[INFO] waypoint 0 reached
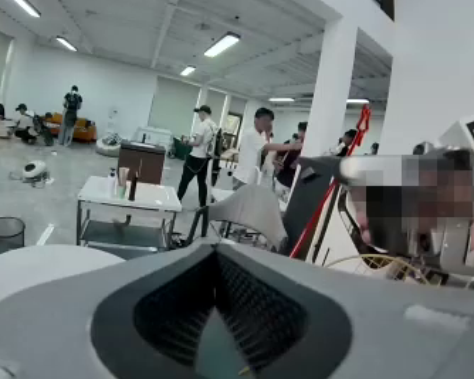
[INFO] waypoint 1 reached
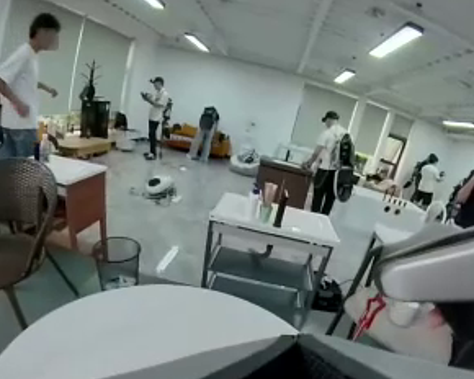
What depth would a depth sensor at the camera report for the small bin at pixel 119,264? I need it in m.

1.16 metres

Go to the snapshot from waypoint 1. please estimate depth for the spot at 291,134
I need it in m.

5.14 metres

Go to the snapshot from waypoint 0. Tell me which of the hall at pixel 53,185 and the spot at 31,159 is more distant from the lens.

the spot at 31,159

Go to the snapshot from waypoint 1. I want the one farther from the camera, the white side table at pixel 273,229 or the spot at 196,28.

the spot at 196,28

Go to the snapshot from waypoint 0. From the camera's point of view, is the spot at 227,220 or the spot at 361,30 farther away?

the spot at 361,30

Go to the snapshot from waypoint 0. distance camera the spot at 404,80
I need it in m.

1.83 metres

